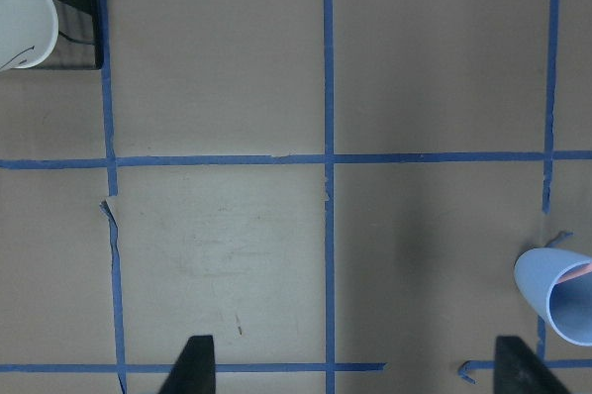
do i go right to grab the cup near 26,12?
nope
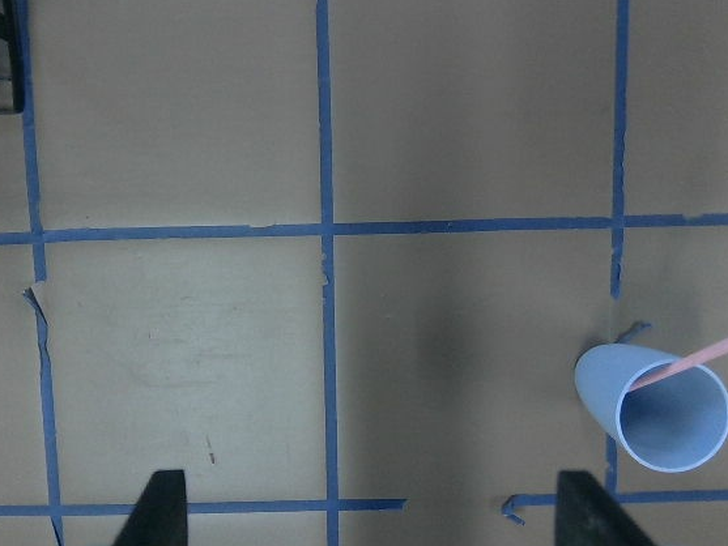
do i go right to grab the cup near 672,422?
yep
